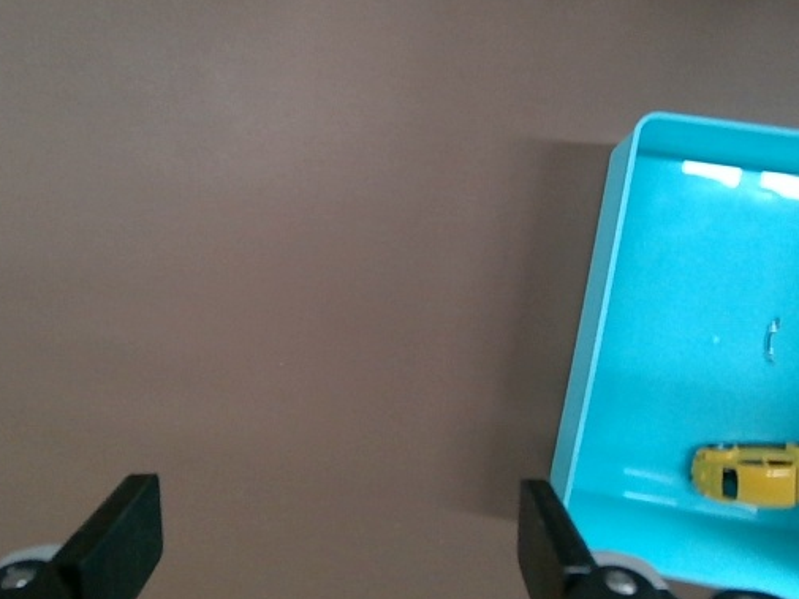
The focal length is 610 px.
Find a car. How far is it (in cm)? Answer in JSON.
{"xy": [763, 474], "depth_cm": 47.3}
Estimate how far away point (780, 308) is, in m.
0.498
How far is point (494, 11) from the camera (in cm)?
50.7
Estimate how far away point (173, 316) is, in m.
0.564
